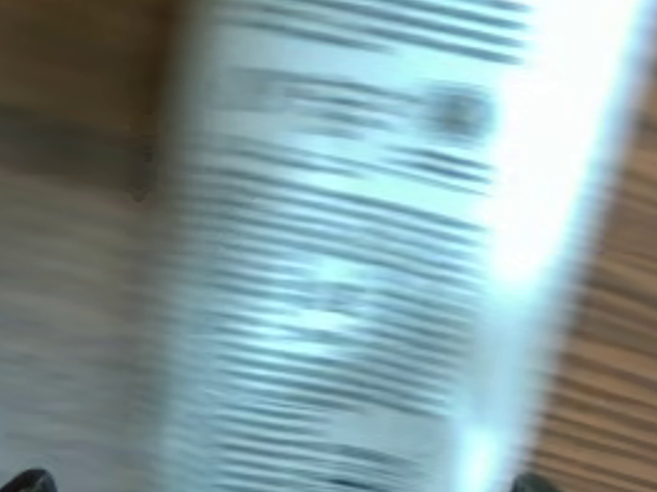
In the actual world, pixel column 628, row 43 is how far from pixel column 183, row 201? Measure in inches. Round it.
3
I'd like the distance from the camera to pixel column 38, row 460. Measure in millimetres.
147
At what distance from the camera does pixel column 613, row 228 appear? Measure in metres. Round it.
0.16
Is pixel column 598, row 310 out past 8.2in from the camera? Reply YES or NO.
NO
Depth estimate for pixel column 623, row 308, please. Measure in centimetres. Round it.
16
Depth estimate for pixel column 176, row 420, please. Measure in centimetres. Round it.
15
